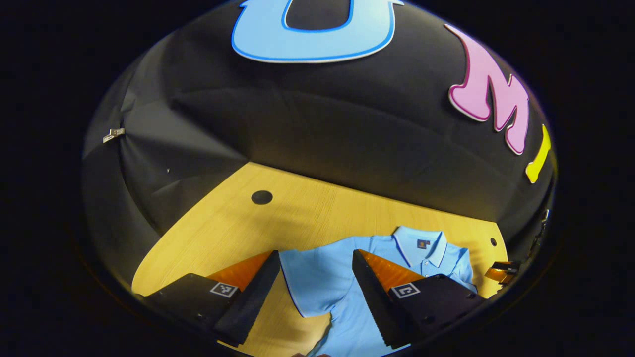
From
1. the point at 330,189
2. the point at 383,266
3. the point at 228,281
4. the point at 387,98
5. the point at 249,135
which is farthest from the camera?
the point at 330,189

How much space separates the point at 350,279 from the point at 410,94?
36.7cm

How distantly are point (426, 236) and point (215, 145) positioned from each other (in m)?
0.660

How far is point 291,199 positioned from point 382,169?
0.235m

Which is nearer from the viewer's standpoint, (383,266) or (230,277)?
(230,277)

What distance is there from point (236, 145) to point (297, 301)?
1.487 feet

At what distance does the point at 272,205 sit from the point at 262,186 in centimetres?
8.0

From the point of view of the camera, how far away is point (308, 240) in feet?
0.978

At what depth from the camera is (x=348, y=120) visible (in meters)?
0.263

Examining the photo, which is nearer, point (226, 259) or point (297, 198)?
point (226, 259)

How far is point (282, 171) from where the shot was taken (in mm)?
480

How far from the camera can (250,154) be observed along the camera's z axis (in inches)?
17.26

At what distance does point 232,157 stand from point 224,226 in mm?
260

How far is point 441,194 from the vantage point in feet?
1.105

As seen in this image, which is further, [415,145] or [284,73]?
[415,145]

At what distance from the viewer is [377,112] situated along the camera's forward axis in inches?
9.17

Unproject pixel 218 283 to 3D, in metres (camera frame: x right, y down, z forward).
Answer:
(-0.061, 0.071, 0.064)

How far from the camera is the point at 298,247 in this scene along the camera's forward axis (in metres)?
0.281

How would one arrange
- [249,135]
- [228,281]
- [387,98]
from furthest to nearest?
1. [249,135]
2. [387,98]
3. [228,281]

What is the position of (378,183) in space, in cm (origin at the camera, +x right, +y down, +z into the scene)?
(15.6, 0.2, 38.0)

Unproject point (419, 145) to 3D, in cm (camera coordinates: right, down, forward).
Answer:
(19.9, -8.2, 25.3)

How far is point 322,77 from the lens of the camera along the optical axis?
205 millimetres

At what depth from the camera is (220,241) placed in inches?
10.03
